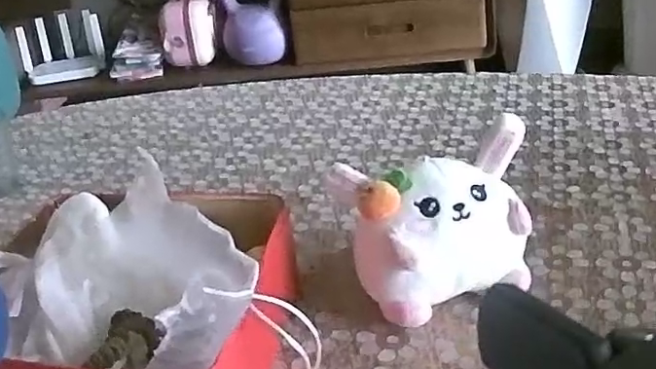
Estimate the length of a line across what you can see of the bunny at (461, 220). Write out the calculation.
True size ≈ 10.9 cm
Opposite edges: (352, 253), (522, 202)
Size in pixels = sqrt((522 - 352)^2 + (253 - 202)^2) = 177 px
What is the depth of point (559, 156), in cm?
60.1
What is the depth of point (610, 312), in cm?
40.2
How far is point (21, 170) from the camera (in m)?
0.714
